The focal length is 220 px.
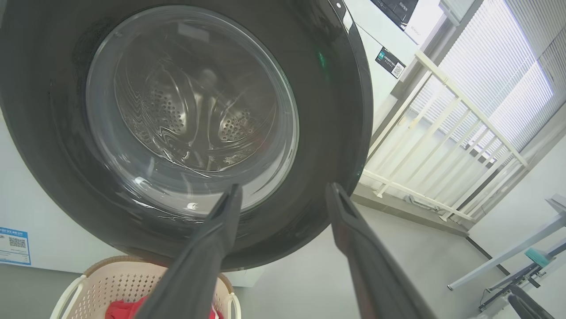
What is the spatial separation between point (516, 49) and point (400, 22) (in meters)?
1.747

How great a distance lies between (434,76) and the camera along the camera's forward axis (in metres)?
1.355

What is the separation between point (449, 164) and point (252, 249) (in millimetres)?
2021

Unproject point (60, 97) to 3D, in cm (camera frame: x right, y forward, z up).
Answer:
(-28.9, 26.5, 7.4)

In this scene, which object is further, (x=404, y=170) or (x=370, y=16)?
(x=404, y=170)

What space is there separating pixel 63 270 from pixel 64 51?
0.457m

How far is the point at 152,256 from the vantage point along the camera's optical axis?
0.361 meters

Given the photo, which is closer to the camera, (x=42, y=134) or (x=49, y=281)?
(x=42, y=134)

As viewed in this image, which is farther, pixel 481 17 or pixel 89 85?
pixel 481 17

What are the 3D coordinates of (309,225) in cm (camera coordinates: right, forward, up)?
(4.2, 34.0, -11.2)

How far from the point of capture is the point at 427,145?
163.0 cm

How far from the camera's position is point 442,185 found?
6.244 feet

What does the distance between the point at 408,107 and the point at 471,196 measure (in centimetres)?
134.2

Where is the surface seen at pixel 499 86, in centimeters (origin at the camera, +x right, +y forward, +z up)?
(154.3, 146.0, 48.5)

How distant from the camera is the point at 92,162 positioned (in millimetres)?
318

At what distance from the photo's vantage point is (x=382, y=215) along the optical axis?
1.695 metres

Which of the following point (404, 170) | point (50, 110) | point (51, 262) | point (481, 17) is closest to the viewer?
point (50, 110)

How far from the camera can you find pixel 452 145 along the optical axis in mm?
1675

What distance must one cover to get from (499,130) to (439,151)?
521mm

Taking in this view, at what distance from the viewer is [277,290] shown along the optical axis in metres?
0.675

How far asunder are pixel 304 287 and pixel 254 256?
48.5 cm

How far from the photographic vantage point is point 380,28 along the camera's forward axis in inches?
13.62

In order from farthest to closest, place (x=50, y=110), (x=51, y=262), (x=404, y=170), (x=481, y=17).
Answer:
(x=404, y=170)
(x=481, y=17)
(x=51, y=262)
(x=50, y=110)
